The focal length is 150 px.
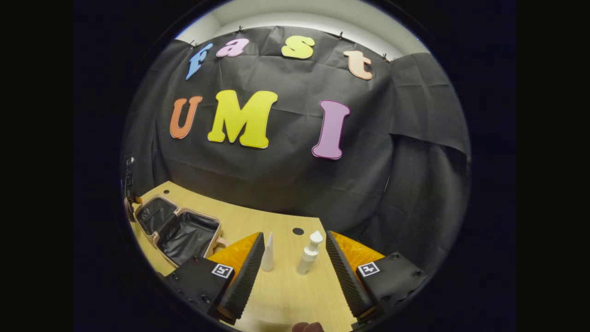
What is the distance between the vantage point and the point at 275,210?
876 millimetres

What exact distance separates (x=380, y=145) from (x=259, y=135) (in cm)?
71.0

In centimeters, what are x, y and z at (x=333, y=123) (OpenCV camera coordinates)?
(20.4, -33.6, 72.6)

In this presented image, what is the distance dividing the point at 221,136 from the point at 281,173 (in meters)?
0.41

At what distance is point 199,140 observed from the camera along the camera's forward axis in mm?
732

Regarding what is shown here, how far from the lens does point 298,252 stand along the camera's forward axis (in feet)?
1.82

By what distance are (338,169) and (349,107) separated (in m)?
0.41

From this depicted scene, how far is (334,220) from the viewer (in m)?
0.92

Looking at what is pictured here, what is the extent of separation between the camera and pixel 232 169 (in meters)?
0.78

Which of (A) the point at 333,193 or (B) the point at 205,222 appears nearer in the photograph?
(B) the point at 205,222

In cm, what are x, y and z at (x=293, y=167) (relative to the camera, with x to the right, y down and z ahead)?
(-0.4, -7.4, 79.4)

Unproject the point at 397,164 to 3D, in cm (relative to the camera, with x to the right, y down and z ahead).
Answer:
(64.9, -11.1, 79.2)

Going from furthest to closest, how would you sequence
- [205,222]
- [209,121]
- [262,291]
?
[209,121], [205,222], [262,291]

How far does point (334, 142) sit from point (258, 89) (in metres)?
0.53

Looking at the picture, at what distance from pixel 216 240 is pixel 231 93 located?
2.678 ft

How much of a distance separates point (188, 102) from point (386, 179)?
1387mm

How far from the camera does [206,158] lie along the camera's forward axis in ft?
2.51

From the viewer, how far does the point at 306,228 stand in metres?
0.74

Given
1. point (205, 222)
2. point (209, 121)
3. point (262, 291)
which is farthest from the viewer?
point (209, 121)

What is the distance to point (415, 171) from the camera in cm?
66.6

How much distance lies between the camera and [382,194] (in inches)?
34.99
